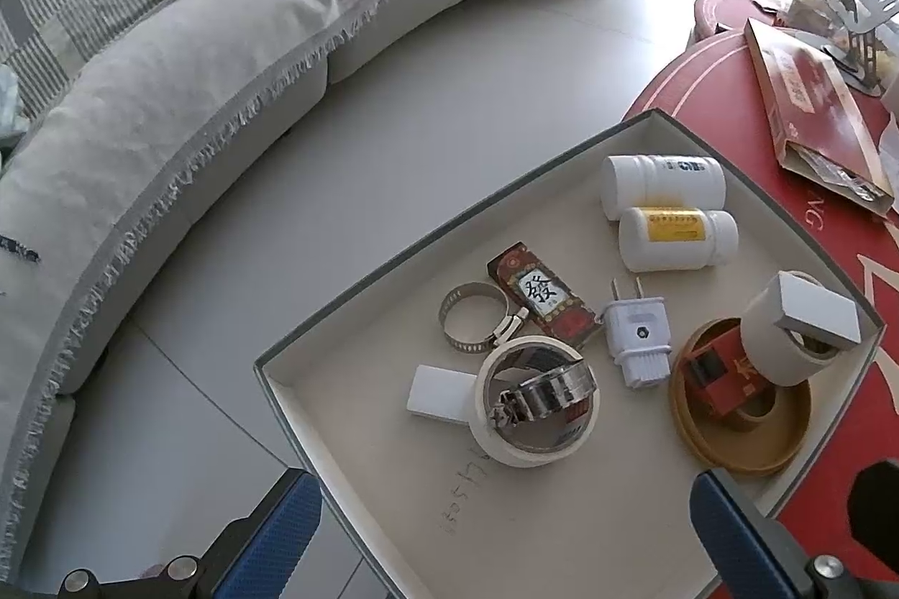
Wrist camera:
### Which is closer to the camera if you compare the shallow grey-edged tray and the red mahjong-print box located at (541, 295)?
the shallow grey-edged tray

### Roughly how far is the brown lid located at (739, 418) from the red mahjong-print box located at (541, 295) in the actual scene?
~114 mm

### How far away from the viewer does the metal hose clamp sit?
~224 mm

